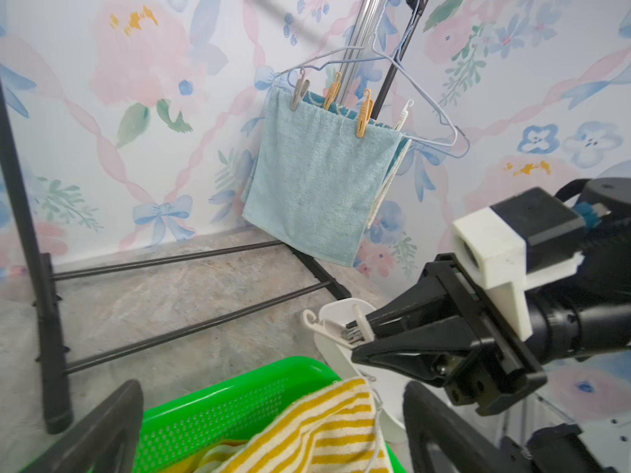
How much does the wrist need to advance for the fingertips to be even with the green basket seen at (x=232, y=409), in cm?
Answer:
14.5 centimeters
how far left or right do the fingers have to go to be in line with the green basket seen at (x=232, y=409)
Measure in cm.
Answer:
Left 5.7 centimeters
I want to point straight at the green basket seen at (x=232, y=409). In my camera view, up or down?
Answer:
Down
